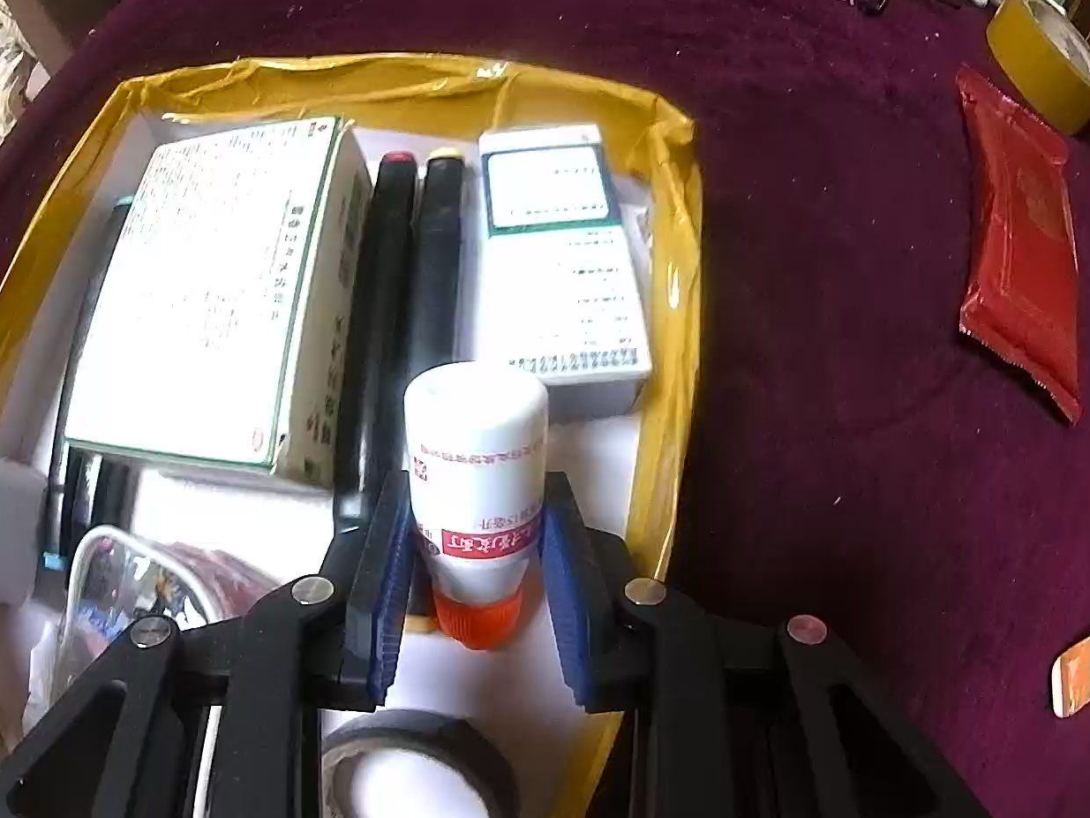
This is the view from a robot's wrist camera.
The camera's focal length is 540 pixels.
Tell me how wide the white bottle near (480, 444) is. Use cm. 2.5 cm
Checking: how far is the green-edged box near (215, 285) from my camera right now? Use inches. 5.1 in
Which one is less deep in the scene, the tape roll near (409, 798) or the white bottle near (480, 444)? the white bottle
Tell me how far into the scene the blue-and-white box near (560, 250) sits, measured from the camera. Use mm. 131 mm
